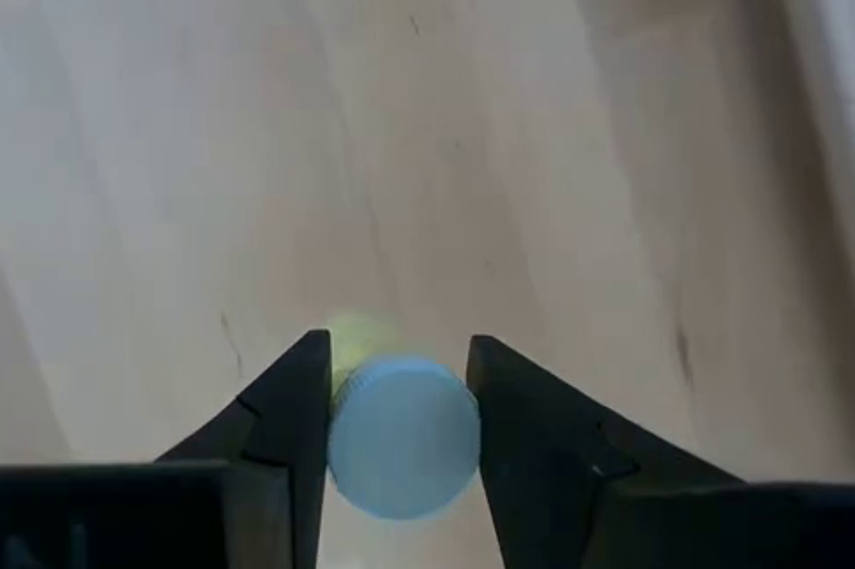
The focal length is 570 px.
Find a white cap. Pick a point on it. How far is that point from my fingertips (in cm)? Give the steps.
Where the fingertips would meet: at (409, 364), depth ≈ 11.0 cm
White cap: at (405, 433), depth ≈ 9.1 cm
Forward = object depth - fingertip depth = 9.1 - 11.0 = -1.9 cm
Right of the fingertips ≈ -0.2 cm
Down from the fingertips ≈ 0.8 cm
Straight-line distance = sqrt(forward^2 + right^2 + down^2) = sqrt((-1.9)^2 + (-0.2)^2 + 0.8^2) = 2.1 cm
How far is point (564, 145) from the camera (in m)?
0.214
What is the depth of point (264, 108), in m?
0.212
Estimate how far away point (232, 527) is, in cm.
4.4
